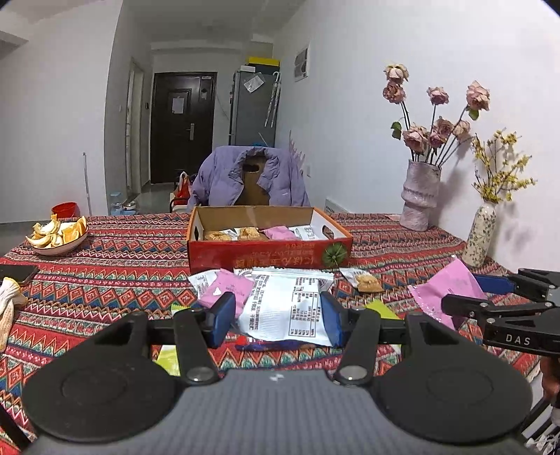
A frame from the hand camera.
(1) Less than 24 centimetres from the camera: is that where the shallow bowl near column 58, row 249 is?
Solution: no
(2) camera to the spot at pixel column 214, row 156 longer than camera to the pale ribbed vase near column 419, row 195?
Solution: yes
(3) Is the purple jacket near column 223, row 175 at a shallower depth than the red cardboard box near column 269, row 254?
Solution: no
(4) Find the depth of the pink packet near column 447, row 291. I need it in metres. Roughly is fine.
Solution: 0.21
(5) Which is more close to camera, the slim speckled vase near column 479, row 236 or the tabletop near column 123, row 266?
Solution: tabletop
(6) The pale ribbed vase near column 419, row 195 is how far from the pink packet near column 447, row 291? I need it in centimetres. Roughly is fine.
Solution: 66
